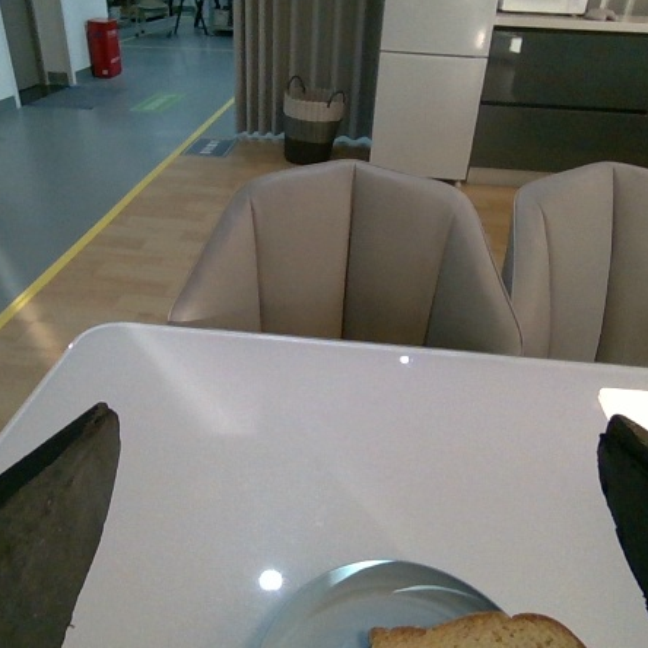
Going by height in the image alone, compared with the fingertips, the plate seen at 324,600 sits lower.
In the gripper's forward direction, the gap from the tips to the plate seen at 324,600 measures 187 millimetres.
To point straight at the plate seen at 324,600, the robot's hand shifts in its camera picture down.
